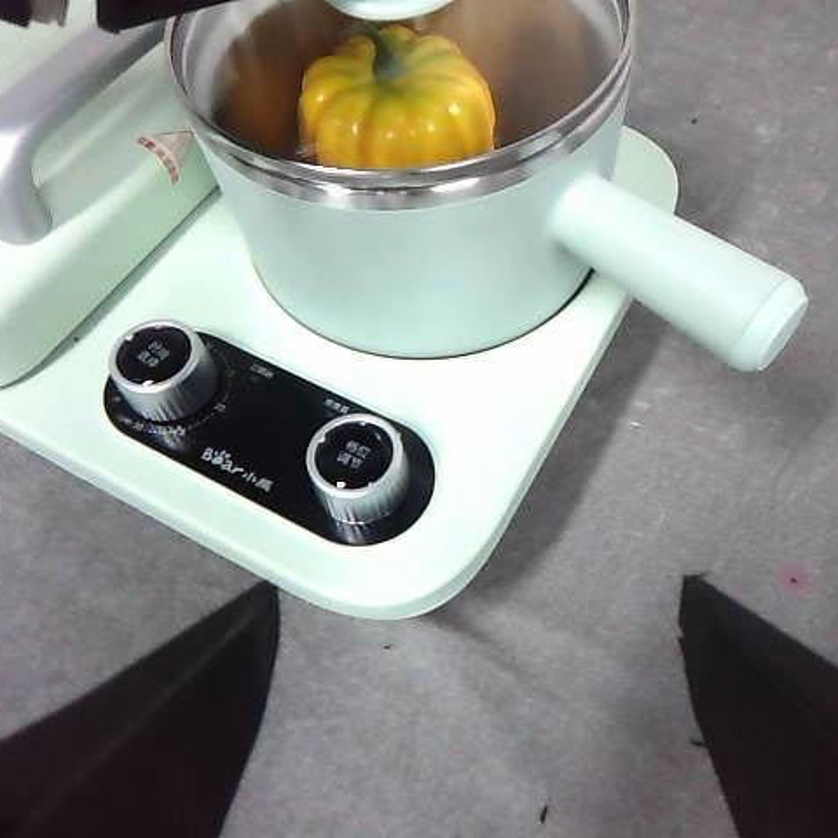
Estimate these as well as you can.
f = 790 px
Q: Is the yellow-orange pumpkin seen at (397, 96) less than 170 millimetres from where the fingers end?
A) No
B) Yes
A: A)
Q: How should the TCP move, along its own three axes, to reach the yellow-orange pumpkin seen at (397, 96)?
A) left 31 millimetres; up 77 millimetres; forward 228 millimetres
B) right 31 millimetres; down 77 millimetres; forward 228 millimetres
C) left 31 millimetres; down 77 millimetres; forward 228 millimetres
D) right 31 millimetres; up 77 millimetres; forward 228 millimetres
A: A)
